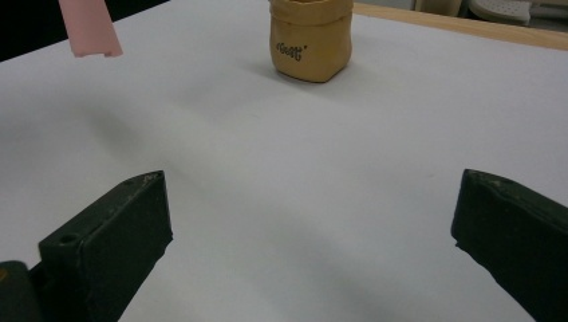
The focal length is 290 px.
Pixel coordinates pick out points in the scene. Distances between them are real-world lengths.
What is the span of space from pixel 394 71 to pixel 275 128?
13.9 cm

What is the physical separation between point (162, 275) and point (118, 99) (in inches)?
9.22

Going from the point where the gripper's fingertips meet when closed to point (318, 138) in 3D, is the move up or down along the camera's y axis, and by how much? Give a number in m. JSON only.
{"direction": "up", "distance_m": 0.024}

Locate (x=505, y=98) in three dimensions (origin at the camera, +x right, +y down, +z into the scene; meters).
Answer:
(0.184, -0.051, 0.240)

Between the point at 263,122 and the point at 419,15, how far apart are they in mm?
325

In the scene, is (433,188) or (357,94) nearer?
(433,188)

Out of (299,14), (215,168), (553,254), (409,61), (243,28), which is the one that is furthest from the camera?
(243,28)

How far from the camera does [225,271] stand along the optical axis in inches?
6.50

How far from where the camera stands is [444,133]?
8.66 inches

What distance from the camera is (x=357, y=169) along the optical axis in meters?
0.21

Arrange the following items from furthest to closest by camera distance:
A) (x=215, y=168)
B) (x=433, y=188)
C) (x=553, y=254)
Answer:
(x=215, y=168)
(x=433, y=188)
(x=553, y=254)

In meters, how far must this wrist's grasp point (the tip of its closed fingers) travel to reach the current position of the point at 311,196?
0.09

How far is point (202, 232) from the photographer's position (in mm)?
186

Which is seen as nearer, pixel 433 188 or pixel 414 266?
pixel 414 266

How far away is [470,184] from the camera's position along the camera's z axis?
0.08 meters

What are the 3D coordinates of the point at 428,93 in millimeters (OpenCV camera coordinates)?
(129, -60, 259)

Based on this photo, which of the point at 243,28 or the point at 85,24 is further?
the point at 243,28

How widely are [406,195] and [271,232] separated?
0.09m

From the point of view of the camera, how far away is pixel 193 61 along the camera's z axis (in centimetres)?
36.9

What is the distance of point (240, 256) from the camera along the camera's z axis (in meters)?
0.17

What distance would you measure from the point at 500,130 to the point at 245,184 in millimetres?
192

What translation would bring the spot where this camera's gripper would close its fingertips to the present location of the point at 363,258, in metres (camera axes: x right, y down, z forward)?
(0.035, 0.047, 0.048)

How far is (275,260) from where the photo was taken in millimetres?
166

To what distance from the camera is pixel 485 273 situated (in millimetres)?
146

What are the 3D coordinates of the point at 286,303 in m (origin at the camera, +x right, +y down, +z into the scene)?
(0.001, 0.073, 0.149)

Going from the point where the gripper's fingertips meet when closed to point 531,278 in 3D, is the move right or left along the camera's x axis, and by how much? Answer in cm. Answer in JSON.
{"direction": "right", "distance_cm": 5.0}

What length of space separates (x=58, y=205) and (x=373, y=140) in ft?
0.81
